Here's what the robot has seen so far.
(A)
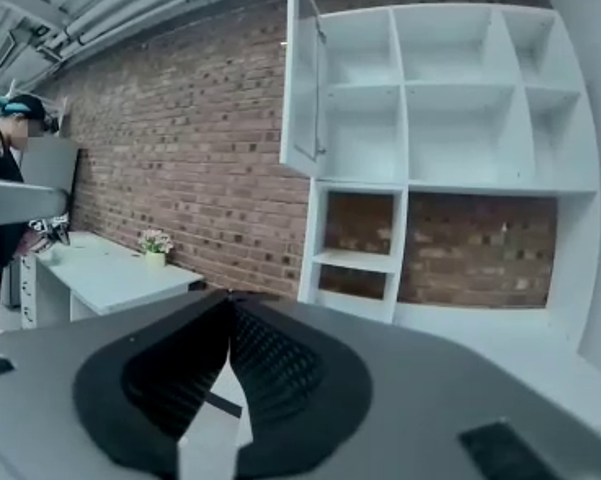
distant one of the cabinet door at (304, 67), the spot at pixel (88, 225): The spot at pixel (88, 225)
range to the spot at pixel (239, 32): 43.1 inches
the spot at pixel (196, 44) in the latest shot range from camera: 45.7 inches
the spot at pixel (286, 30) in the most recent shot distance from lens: 40.9 inches
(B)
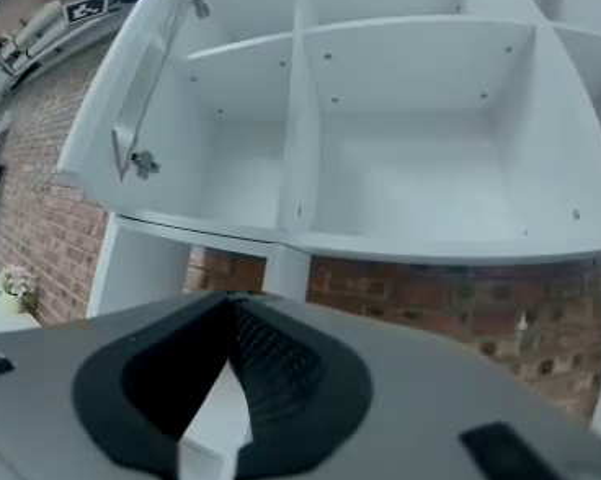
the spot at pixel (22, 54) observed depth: 33.6 inches
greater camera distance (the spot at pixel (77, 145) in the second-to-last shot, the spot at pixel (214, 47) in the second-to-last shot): The spot at pixel (77, 145) in the second-to-last shot
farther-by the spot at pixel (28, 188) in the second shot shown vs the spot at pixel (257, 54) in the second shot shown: 20.1 inches
